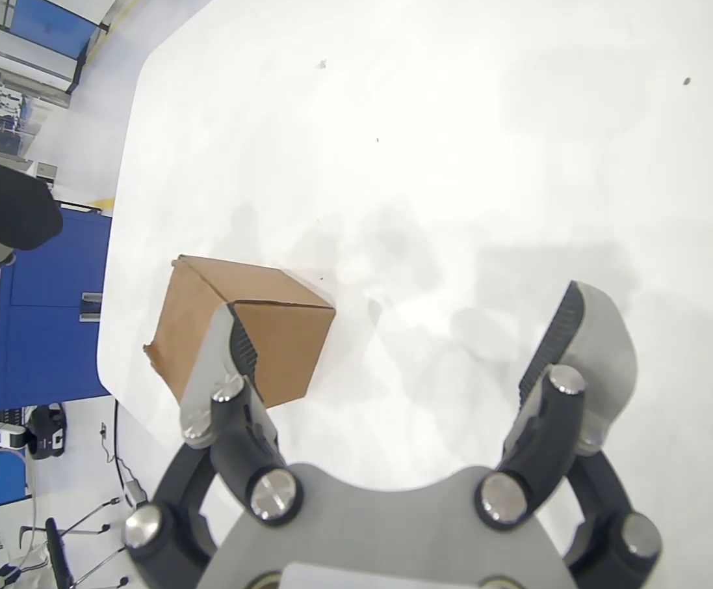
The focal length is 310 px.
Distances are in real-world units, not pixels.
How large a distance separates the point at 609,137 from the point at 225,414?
0.194m

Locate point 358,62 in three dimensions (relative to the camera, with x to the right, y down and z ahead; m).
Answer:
(0.002, -0.184, 0.236)

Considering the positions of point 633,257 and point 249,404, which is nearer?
point 249,404

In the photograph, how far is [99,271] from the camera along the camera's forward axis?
1112 mm

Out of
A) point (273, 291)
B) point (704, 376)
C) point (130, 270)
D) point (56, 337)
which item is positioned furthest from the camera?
point (56, 337)

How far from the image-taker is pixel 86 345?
110.0cm

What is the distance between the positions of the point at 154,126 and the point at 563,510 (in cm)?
67.0

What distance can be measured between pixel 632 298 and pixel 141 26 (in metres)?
4.535

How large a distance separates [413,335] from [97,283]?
131.4 centimetres

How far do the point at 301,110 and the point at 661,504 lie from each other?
34.9cm

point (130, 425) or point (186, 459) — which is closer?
point (186, 459)

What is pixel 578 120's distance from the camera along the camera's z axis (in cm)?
14.3

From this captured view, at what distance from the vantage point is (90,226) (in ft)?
3.532

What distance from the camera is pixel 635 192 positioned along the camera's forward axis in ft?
0.419

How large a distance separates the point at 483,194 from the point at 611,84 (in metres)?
0.078

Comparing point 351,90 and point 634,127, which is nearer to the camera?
point 634,127

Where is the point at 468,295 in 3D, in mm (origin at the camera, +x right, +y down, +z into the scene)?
(65, 0, 173)

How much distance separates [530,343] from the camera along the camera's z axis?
0.152 metres

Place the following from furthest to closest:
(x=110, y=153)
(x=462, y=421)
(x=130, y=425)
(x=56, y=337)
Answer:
1. (x=110, y=153)
2. (x=130, y=425)
3. (x=56, y=337)
4. (x=462, y=421)

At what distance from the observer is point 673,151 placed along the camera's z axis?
0.119 meters

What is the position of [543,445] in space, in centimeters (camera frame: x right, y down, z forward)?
(4.0, 3.2, 6.4)

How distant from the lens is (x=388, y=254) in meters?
0.208

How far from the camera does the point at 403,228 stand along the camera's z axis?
202 mm
